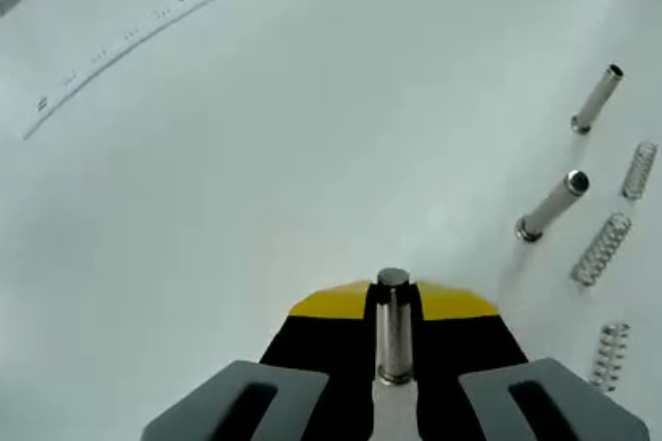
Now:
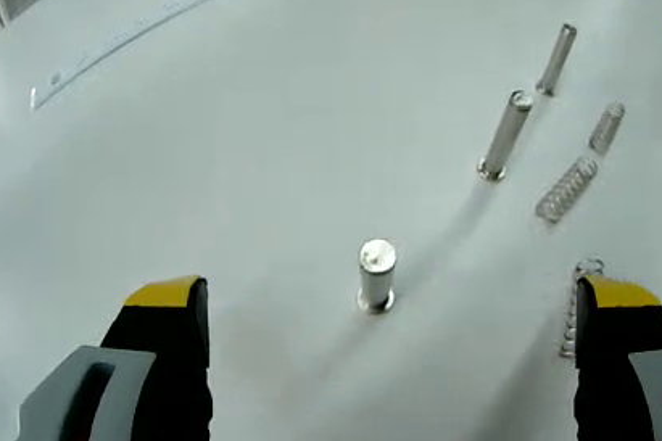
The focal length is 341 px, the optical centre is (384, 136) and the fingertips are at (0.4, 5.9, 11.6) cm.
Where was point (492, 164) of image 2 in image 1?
[532, 227]
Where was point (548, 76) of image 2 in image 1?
[586, 113]
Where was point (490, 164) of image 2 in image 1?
[530, 227]
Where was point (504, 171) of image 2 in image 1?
[543, 232]
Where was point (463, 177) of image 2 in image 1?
[499, 230]
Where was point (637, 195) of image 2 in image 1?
out of view
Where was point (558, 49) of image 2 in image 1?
[599, 88]
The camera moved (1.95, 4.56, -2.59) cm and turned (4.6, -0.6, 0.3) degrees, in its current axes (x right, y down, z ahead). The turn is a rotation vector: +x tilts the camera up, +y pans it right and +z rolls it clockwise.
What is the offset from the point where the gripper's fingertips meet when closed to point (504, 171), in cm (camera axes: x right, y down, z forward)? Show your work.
Match in image 1: (543, 232)
Lens distortion: too large to triangulate
Depth ~ 19.5 cm
Right of the camera ~ 7.3 cm
Down from the camera ~ 2.1 cm
Offset = (right, down, depth) - fingertips = (7.3, 2.1, 19.5) - (0.4, 5.9, 11.6) = (6.9, -3.8, 7.9) cm
Between the fingers? no
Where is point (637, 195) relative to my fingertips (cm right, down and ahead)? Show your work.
Match in image 1: out of view, so can't triangulate
Depth ~ 18.2 cm
Right of the camera ~ 17.2 cm
Down from the camera ~ 4.0 cm
Offset = (right, down, depth) - fingertips = (17.2, 4.0, 18.2) - (0.4, 5.9, 11.6) = (16.8, -1.9, 6.6) cm
Between the fingers? no
